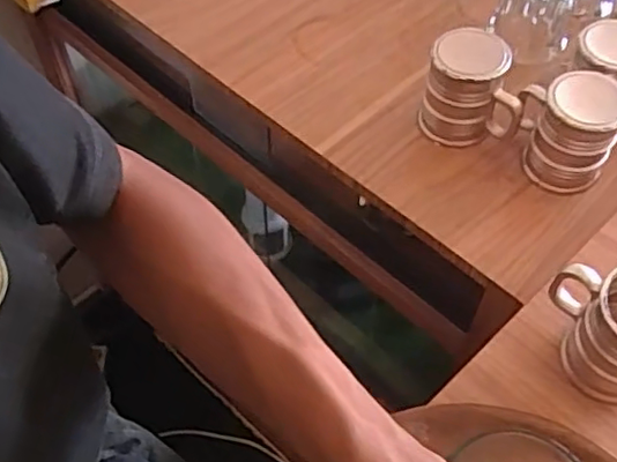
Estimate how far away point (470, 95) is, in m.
0.65
